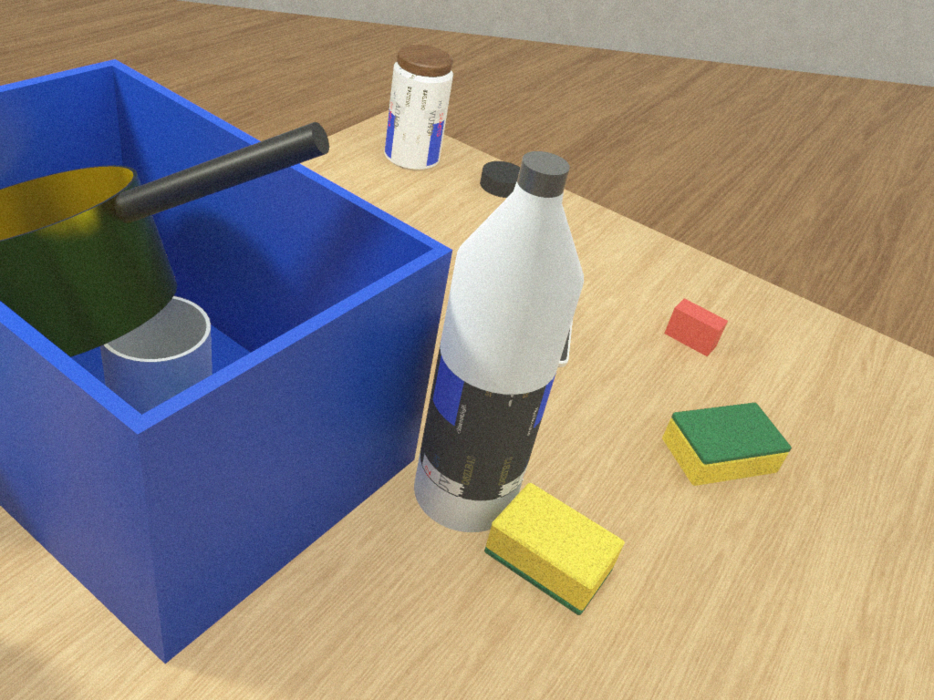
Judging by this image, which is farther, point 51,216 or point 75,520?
point 51,216

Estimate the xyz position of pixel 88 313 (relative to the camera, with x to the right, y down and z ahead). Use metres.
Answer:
(-0.272, -0.027, 0.610)

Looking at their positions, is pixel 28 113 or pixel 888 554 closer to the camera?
pixel 28 113

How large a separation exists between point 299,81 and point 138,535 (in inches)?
103.41

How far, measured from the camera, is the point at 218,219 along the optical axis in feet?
2.43

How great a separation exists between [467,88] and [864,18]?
1.91m

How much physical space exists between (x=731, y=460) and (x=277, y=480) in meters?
0.41

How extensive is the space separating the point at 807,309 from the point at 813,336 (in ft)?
0.18

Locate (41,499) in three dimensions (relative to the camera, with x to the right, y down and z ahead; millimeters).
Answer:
(-285, 101, 568)

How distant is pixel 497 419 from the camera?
0.61 metres

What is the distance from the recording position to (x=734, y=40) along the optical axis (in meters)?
3.68

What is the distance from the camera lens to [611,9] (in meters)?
3.52

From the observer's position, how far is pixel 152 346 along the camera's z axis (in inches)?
28.95

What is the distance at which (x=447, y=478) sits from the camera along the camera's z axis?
0.66 metres

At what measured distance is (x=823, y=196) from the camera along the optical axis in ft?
9.39

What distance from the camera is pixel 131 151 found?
0.78 meters
